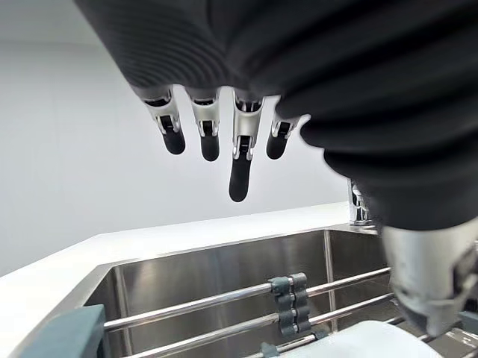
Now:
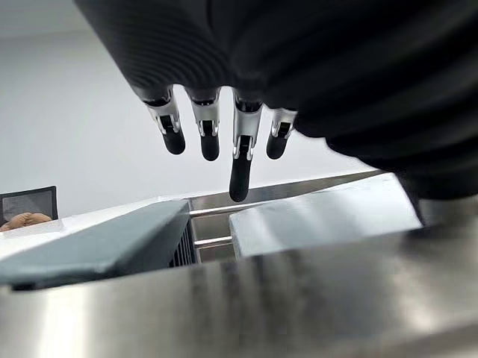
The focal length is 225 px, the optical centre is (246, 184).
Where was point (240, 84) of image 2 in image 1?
on the gripper
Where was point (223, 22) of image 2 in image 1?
on the gripper
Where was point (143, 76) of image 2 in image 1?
on the gripper
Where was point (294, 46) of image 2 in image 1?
on the gripper
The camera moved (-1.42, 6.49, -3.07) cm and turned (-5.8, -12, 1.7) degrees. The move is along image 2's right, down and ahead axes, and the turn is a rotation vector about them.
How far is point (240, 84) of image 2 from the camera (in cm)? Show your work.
Same point in image 1: it moves with the camera, so can't triangulate
Estimated depth: about 6.0 cm
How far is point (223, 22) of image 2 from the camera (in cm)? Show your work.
Same point in image 1: it moves with the camera, so can't triangulate
Estimated depth: about 4.5 cm
